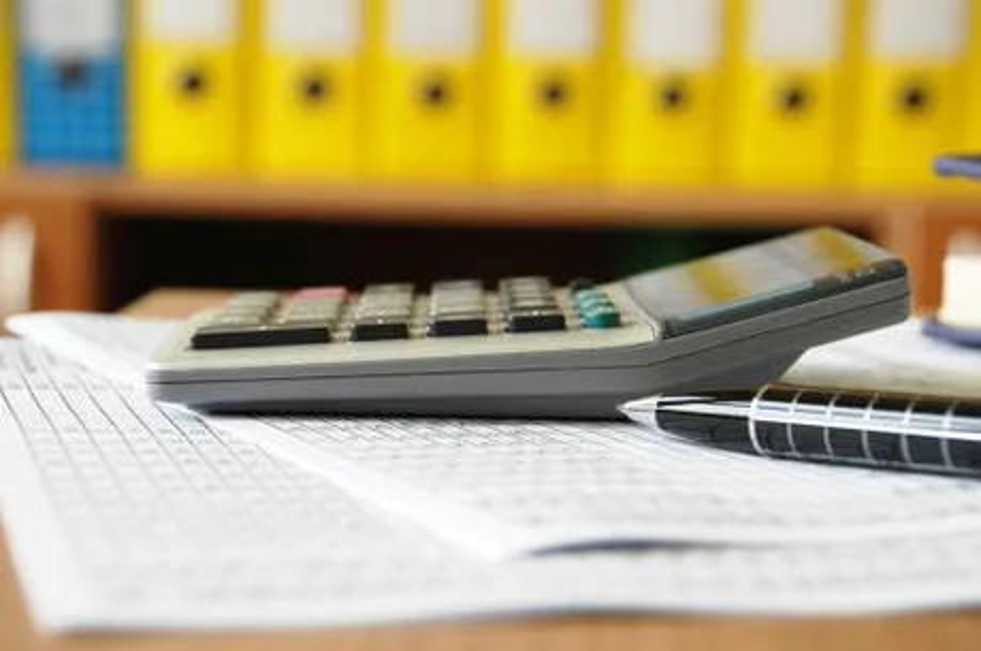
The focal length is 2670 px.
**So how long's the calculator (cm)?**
13.8 centimeters

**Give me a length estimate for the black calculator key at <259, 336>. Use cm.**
2.5 centimeters

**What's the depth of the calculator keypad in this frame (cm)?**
49.5 centimeters

